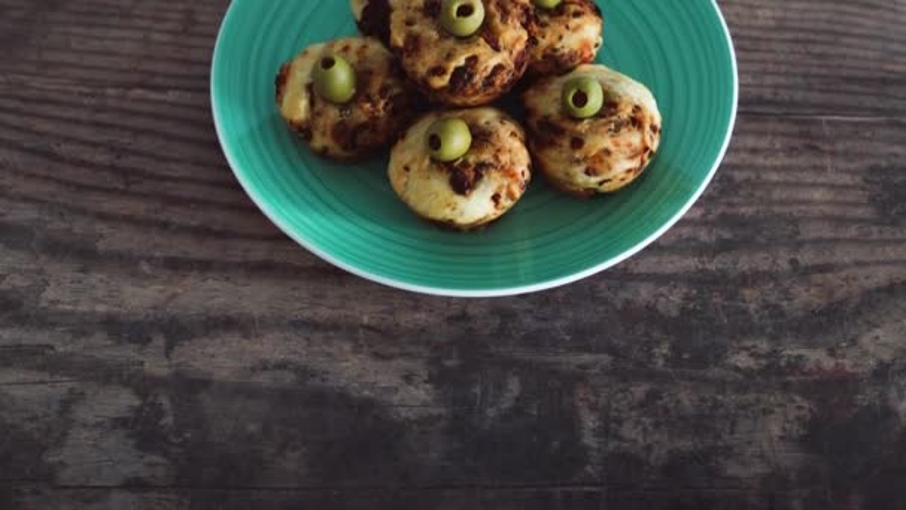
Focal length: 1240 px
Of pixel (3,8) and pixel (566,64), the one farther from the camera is pixel (3,8).
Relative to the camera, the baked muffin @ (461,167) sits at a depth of 586 mm.
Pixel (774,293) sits 649 mm from the camera.
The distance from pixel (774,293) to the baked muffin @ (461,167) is 186 mm.
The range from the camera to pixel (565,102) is 592 mm.
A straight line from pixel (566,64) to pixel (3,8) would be 340 mm long.
